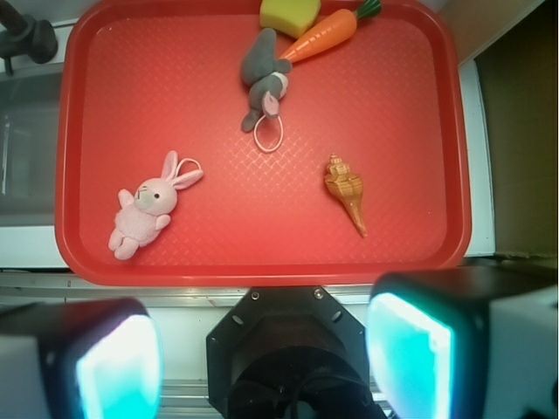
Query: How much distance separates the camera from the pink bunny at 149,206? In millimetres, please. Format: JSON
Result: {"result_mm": 252}
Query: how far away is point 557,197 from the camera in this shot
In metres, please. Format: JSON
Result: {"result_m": 0.222}
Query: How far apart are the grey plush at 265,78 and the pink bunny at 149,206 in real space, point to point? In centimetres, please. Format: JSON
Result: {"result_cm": 15.1}
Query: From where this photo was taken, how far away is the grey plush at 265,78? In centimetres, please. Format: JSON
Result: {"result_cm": 24.7}
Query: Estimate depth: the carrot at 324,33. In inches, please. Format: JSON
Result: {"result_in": 10.5}
